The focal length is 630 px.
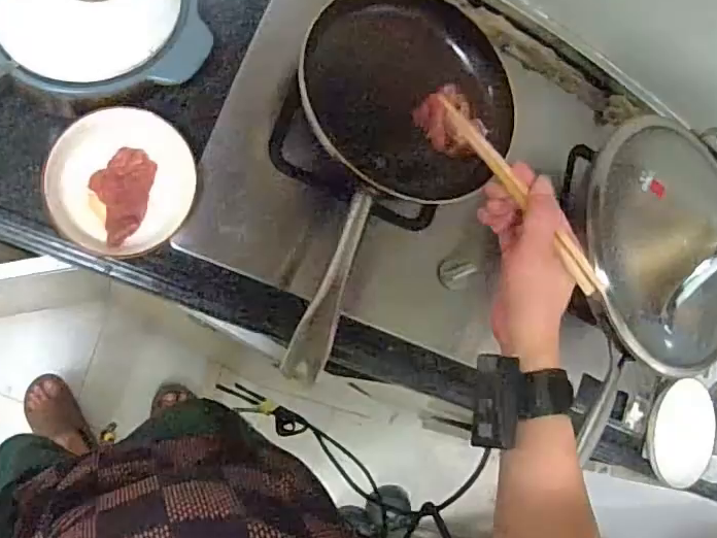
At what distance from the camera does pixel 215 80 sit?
27.42 inches

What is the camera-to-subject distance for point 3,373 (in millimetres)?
1203

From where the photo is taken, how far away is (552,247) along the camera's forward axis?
0.505 meters

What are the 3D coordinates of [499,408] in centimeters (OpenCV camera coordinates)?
(10.7, 10.2, 45.7)

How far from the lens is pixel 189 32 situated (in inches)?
23.44

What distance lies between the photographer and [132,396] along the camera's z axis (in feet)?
4.439

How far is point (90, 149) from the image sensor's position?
0.606 metres

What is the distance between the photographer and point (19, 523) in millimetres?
448

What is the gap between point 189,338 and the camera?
135.8cm

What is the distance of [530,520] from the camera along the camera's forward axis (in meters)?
0.433
